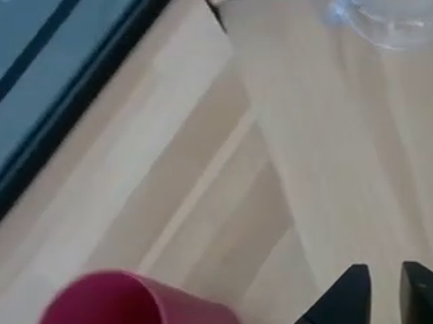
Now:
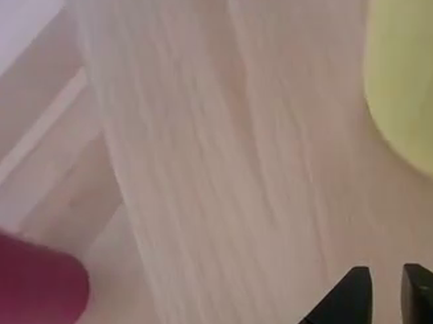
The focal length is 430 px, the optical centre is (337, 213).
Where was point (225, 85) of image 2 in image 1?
[394, 181]
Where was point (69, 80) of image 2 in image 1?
[215, 150]
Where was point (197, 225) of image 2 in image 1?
[383, 308]
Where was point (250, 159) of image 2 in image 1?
[423, 248]
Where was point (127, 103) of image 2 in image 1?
[313, 202]
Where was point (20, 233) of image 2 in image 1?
[184, 287]
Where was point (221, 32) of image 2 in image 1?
[386, 133]
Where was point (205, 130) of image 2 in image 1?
[381, 223]
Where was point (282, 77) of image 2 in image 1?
out of view
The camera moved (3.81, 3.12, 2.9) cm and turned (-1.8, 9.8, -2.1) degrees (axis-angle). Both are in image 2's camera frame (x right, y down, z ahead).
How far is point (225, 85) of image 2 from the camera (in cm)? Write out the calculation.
Match in image 1: (394, 181)
Lens distortion: small
Without the rotation = (394, 181) rotated by (1.8, -9.8, 2.1) degrees = (322, 168)
Disparity in x = 322 - 225 = 97 px
Pixels from centre = 322 - 337 = -15 px
Depth = (focal length * move right - pixels from centre * move ahead) / disparity = (430 * 3.81 - (-15) * 2.9) / 97 = (1638.3 - (-43.5)) / 97 = 1681.8 / 97 = 17.3 cm
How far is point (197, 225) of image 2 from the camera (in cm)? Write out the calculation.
Match in image 1: (383, 308)
Lens distortion: small
Without the rotation = (383, 308) rotated by (1.8, -9.8, 2.1) degrees = (306, 294)
Disparity in x = 306 - 197 = 109 px
Pixels from centre = 306 - 337 = -31 px
Depth = (focal length * move right - pixels from centre * move ahead) / disparity = (430 * 3.81 - (-31) * 2.9) / 109 = (1638.3 - (-89.9)) / 109 = 1728.2 / 109 = 15.9 cm
